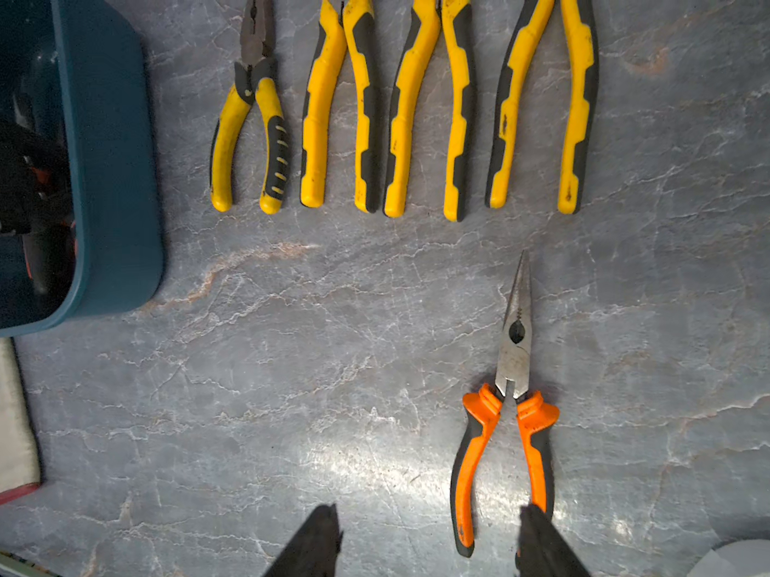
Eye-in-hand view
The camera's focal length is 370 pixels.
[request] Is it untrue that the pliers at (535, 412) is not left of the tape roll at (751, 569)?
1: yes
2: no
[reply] 1: yes
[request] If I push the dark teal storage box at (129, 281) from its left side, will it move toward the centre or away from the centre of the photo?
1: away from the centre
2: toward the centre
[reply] 2: toward the centre
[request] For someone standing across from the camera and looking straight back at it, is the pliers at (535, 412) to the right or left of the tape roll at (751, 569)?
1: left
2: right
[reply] 2: right
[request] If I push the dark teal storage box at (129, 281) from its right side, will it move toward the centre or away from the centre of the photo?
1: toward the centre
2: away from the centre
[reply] 2: away from the centre
